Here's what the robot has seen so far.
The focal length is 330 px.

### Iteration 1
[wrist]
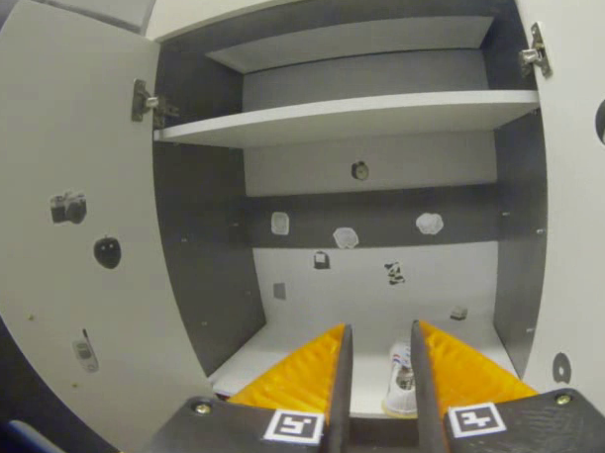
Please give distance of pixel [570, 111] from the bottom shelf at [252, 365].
about 24.8 in
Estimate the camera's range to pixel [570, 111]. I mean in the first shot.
about 6.9 in
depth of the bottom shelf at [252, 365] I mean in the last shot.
about 21.3 in

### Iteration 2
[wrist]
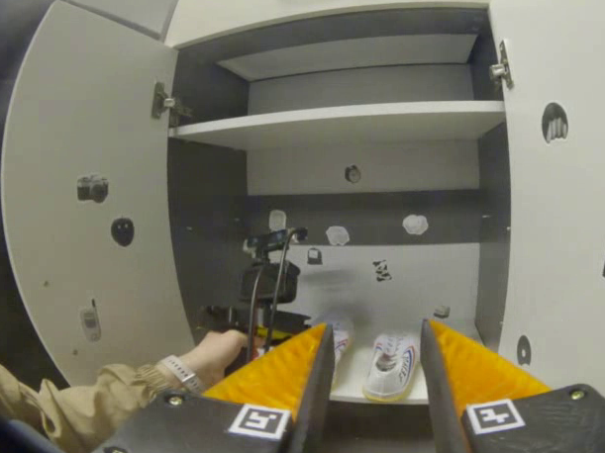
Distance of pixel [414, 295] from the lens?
about 24.4 in

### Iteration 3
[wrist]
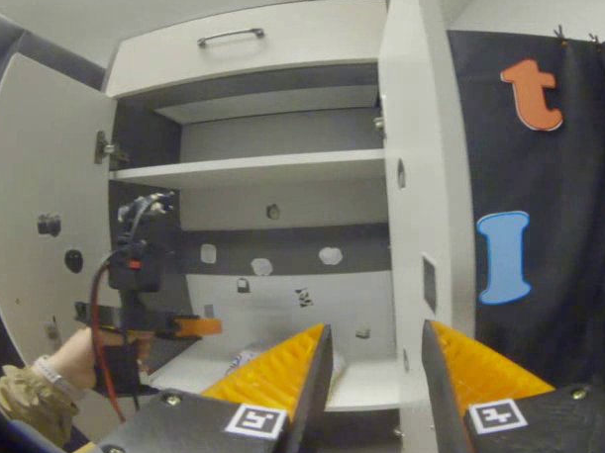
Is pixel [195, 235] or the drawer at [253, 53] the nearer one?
the drawer at [253, 53]
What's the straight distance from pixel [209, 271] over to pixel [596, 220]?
about 38.8 in
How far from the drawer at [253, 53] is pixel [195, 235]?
about 19.3 in
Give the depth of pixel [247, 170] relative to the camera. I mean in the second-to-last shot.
about 27.3 in

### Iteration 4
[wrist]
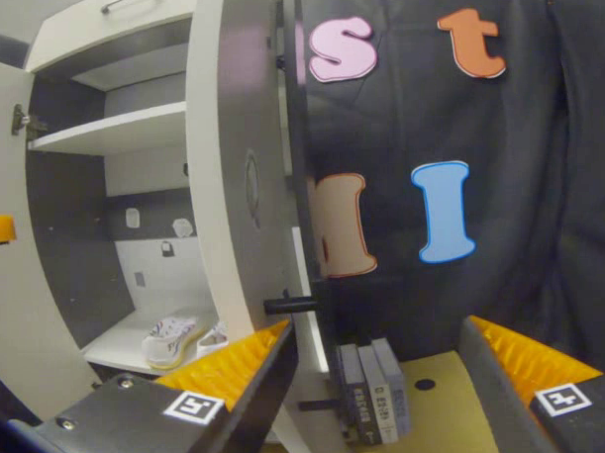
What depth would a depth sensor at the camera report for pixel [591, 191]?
about 19.0 in

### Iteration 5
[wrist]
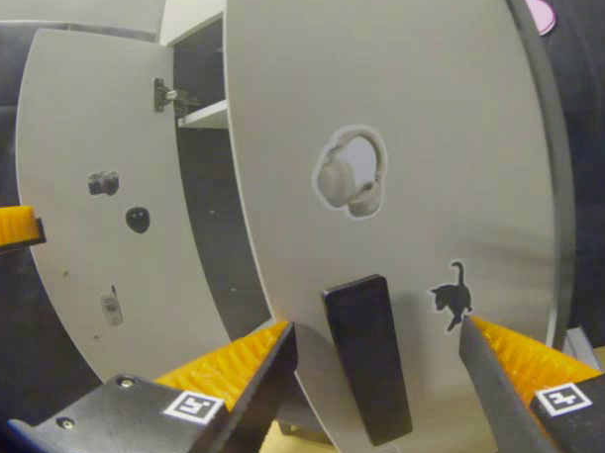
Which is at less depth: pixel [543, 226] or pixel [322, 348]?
pixel [322, 348]
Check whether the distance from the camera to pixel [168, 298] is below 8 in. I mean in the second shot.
no
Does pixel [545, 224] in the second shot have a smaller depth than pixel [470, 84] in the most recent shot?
no
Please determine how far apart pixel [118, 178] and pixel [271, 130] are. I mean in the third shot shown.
about 14.2 in
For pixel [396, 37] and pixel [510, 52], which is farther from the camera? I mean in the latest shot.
pixel [510, 52]
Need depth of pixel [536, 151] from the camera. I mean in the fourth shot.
about 22.5 in
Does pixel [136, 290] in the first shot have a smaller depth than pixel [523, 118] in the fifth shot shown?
no
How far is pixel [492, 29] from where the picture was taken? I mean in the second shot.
about 10.7 in
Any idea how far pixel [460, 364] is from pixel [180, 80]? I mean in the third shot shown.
about 21.7 in
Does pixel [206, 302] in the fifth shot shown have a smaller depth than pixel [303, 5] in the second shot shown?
no
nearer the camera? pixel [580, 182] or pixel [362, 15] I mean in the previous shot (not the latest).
pixel [580, 182]
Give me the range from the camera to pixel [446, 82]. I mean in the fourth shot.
about 25.5 in
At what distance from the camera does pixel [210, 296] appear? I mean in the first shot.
about 21.0 in
